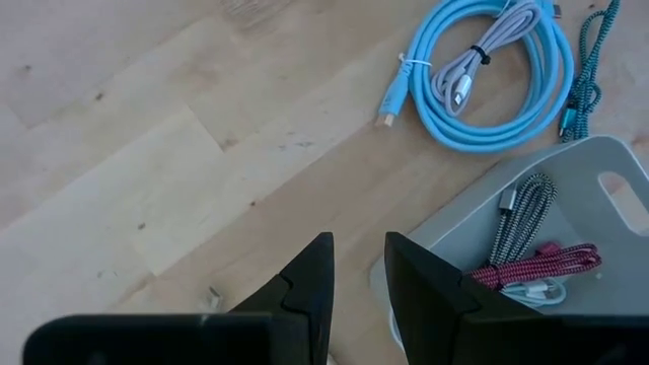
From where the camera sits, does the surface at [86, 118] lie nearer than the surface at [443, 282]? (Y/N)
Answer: N
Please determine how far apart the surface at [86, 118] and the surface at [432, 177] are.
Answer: Approx. 0.277m
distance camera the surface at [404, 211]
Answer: Approx. 0.278m
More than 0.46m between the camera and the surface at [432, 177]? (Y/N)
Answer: N
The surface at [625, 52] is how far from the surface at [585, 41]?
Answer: Approx. 0.045m
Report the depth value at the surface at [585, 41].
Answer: Approx. 0.298m
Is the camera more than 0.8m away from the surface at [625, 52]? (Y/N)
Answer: N
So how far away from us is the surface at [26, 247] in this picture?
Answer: Approx. 0.239m
